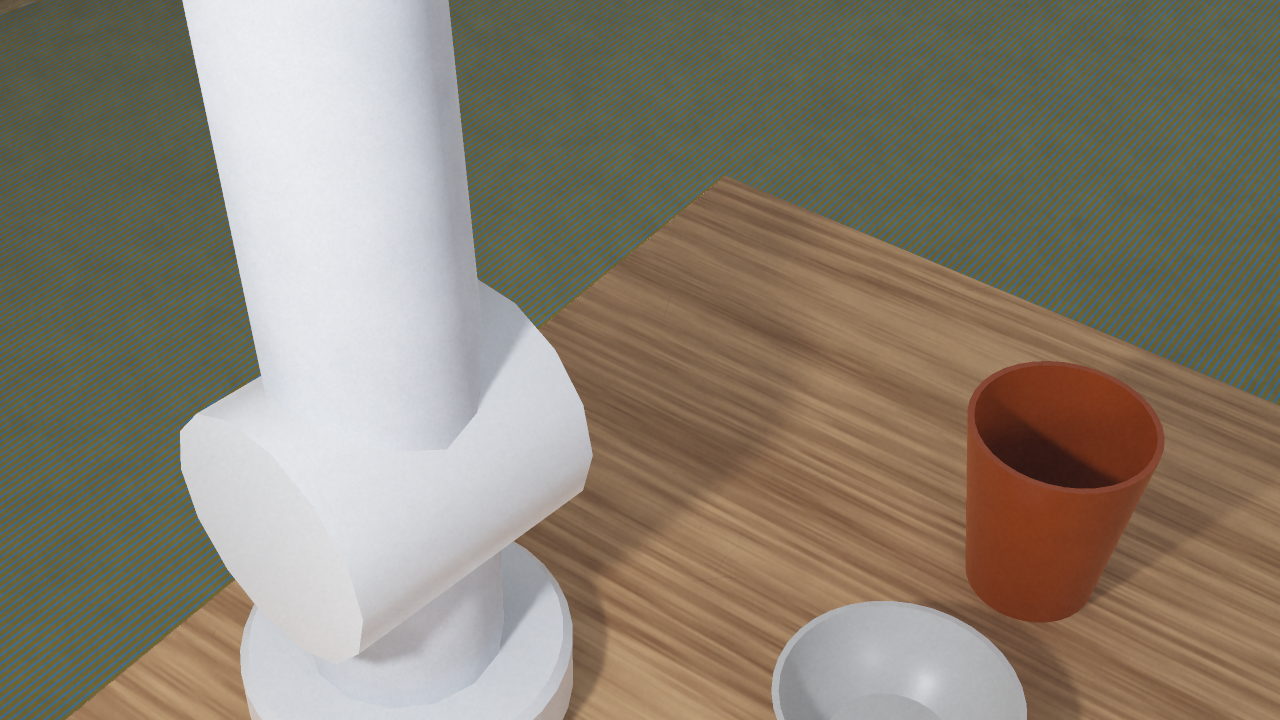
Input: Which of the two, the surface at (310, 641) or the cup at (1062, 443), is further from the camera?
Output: cup at (1062, 443)
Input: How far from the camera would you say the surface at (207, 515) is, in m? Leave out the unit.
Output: 0.664
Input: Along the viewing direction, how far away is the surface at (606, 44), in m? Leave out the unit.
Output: 2.920
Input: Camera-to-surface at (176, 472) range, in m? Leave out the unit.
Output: 2.122
